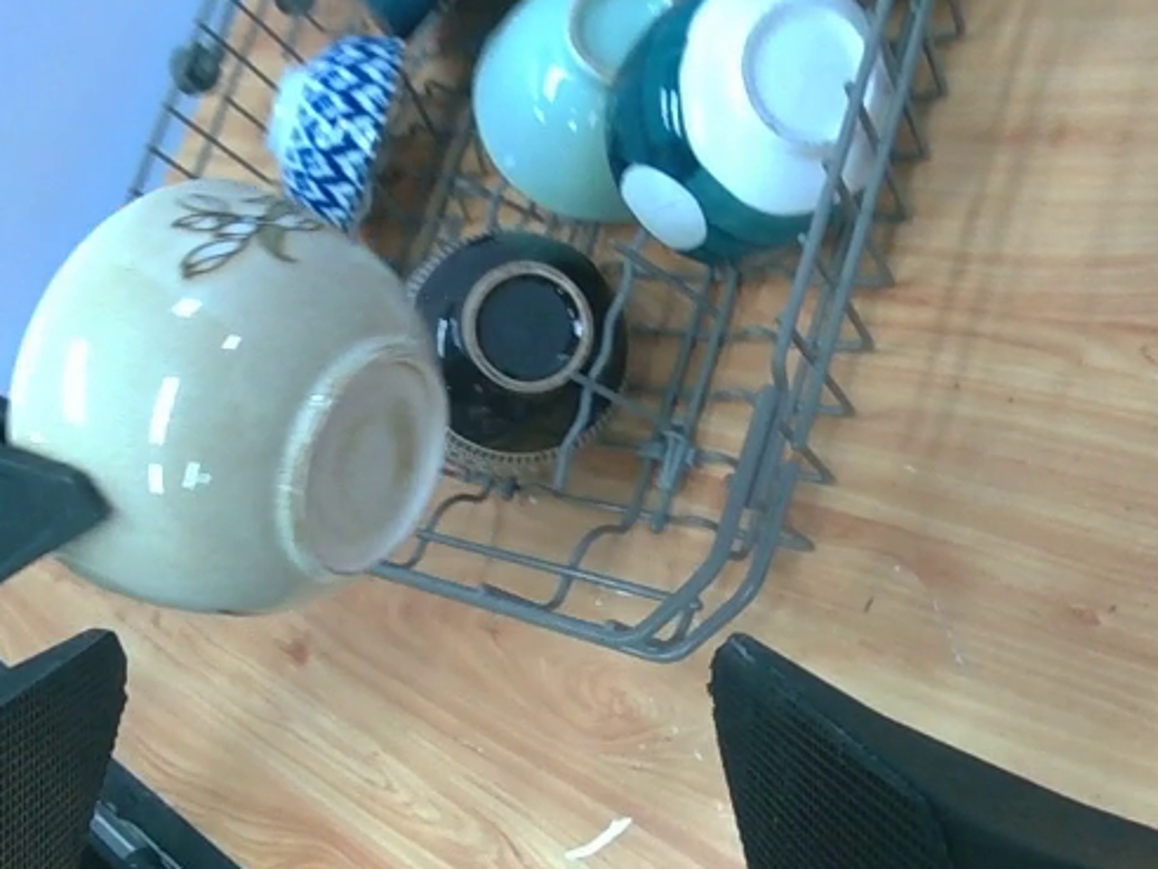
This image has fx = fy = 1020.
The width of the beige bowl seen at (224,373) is 87 mm.
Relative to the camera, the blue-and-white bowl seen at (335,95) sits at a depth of 531 mm.
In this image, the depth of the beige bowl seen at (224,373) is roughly 219 mm.
